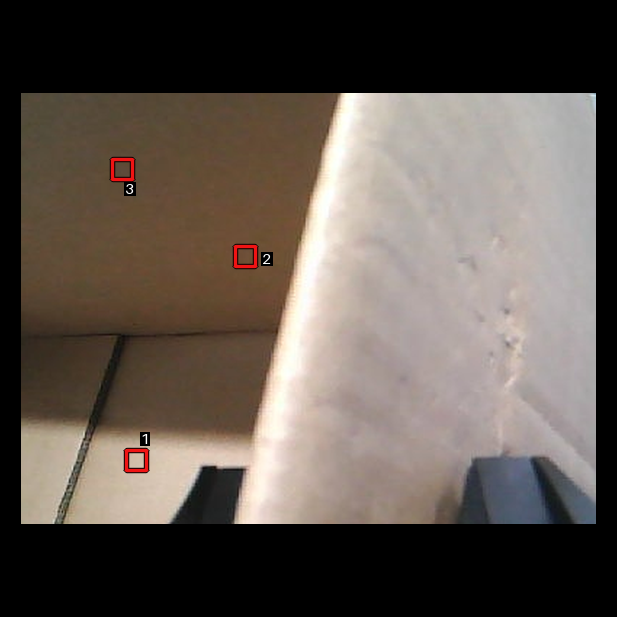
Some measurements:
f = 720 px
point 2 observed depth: 31.1 centimetres
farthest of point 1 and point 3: point 1
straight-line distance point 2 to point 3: 7.2 centimetres
